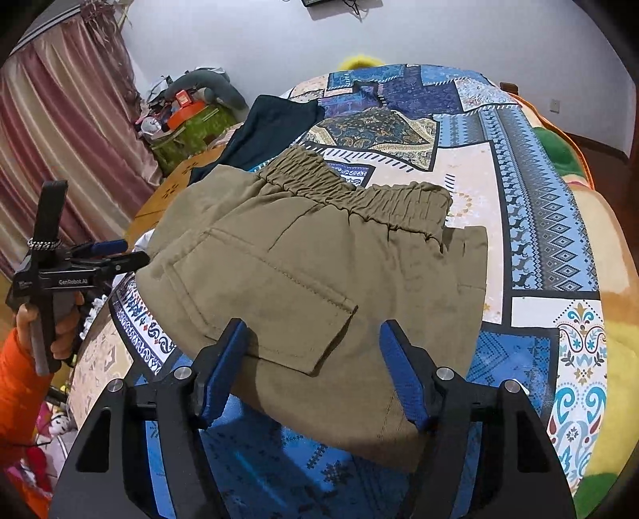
the khaki pants near [319, 260] z-depth (millimeters) = 153
camera range to pixel [343, 65] (millimeters) = 1104
range to pixel [281, 434] (millimeters) = 96
pixel [194, 314] range from camera (millimeters) = 131
